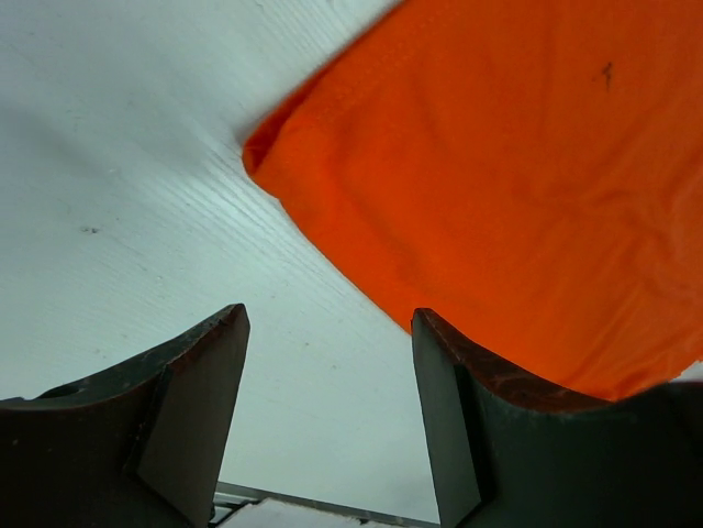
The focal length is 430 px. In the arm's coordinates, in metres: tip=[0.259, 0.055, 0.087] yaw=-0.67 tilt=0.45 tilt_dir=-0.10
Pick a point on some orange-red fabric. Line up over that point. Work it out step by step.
Orange-red fabric: pixel (491, 162)
Spot straight below the gripper: (274, 218)
Gap right in the image ≈ 0.116 m
Gap up in the image ≈ 0.011 m
Image right, in the arm's axes = (cos(yaw), sin(yaw)) = (cos(-0.67), sin(-0.67)) = (0.784, -0.621)
Image up, in the arm's axes = (-sin(yaw), cos(yaw)) = (0.621, 0.784)
Move = gap right × image right + gap up × image up = 0.116 × (0.784, -0.621) + 0.011 × (0.621, 0.784) = (0.098, -0.063) m
Goal = tip + move = (0.259, 0.055) + (0.098, -0.063) = (0.357, -0.008) m
Distance to move = √(0.098² + (-0.063)²) = 0.117 m
Lined up before the move (within 0.02 m)? 0.117 ≥ 0.02, so no
